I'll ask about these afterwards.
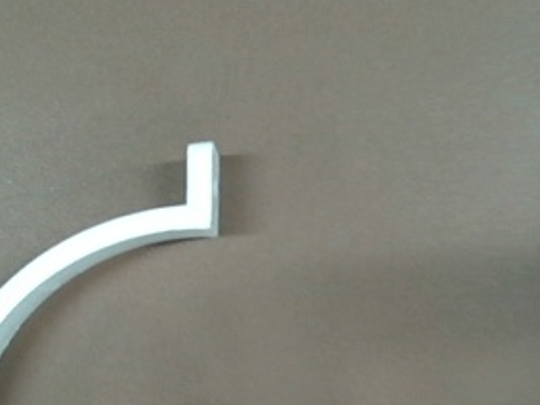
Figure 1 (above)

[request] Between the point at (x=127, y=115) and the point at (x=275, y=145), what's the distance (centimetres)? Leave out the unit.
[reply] 4.8
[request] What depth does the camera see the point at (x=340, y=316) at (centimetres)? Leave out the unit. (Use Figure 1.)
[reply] 23.6
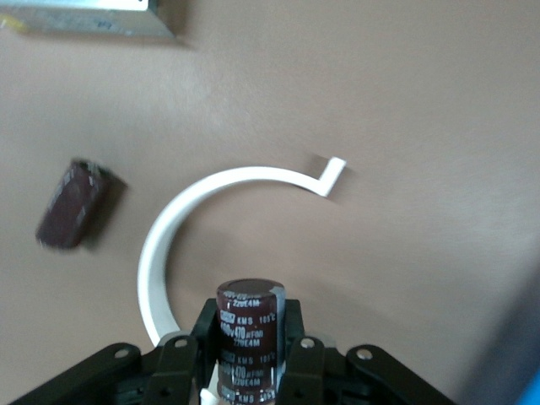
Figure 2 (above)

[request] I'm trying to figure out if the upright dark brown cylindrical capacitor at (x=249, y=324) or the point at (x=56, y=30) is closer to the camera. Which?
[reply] upright dark brown cylindrical capacitor at (x=249, y=324)
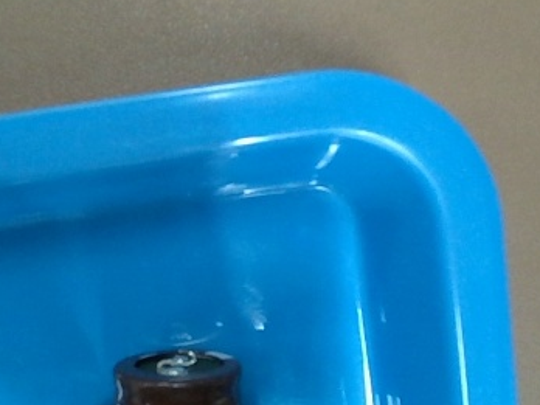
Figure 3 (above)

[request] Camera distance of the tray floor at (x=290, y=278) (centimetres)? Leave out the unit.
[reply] 15.6
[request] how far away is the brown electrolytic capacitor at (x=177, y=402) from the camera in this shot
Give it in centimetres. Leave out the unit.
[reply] 12.2
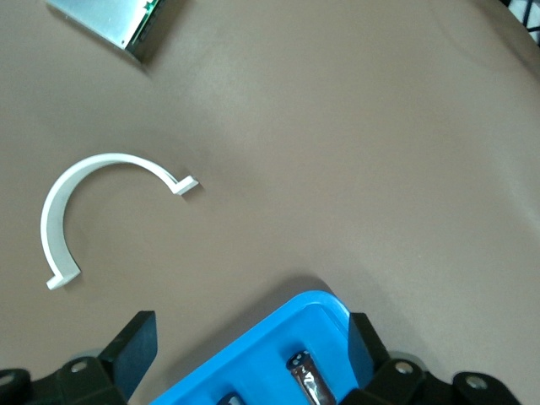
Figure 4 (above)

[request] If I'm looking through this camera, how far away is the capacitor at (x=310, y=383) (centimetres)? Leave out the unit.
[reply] 34.9
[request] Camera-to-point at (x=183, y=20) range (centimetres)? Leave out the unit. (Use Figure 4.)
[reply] 35.8
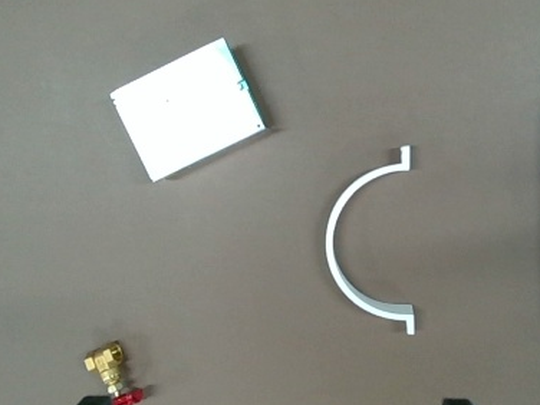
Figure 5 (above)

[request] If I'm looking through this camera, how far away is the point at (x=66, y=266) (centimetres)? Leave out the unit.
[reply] 64.7
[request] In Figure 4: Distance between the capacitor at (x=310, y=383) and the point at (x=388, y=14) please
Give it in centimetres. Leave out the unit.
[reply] 40.5
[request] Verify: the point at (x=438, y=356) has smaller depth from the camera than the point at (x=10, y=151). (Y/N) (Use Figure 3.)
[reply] N
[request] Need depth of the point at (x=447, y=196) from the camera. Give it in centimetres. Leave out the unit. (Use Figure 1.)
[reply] 23.9
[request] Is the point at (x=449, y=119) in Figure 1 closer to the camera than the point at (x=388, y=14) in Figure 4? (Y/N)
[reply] Y
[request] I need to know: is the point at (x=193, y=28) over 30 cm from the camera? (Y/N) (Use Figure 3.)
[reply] N
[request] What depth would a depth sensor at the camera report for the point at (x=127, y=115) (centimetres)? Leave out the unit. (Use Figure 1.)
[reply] 23.8
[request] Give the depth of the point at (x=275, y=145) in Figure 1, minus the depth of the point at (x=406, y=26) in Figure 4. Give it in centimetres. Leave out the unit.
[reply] -11.0
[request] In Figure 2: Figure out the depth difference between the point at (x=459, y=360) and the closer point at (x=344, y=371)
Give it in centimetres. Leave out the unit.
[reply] 11.4
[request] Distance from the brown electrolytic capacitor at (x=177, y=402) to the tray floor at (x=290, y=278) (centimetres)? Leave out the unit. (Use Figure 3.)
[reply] 4.7
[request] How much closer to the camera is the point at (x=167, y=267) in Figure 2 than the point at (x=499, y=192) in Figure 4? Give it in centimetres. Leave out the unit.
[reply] 11.0
